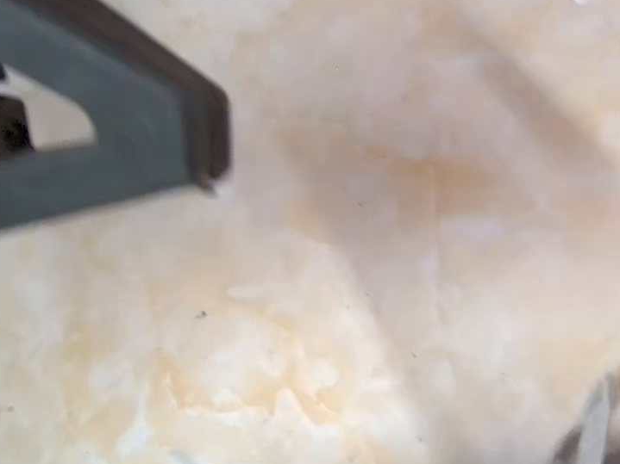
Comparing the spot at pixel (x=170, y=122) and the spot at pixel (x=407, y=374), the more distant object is the spot at pixel (x=407, y=374).
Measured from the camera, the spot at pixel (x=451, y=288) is twenty centimetres away.
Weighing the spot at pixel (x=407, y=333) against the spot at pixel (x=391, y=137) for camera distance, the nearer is the spot at pixel (x=407, y=333).
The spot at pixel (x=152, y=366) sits twenty-six centimetres from the camera.
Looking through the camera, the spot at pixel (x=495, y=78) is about twenty-four centimetres away.
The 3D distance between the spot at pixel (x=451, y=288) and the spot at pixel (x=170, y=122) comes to twelve centimetres.
